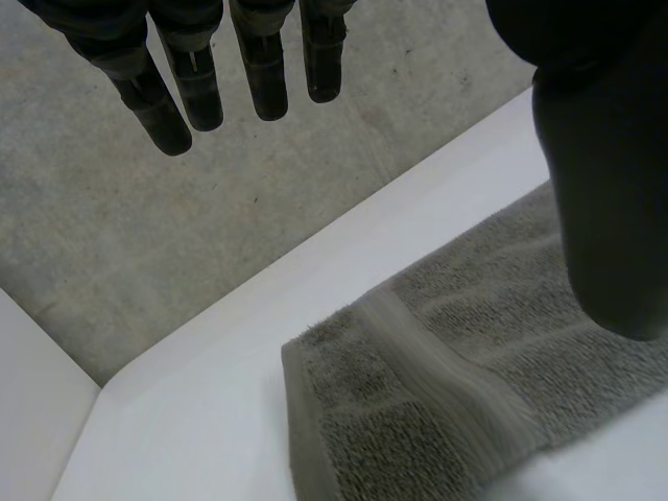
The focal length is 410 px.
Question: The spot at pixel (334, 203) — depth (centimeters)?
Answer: 68.4 cm.

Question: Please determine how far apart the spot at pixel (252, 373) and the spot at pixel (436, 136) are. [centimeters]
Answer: 52.5 cm.

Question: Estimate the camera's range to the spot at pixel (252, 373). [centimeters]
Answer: 39.0 cm.

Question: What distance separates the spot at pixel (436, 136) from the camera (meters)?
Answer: 0.717 m.

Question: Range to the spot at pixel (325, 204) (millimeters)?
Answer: 679 mm.

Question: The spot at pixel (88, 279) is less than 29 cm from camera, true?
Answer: No.

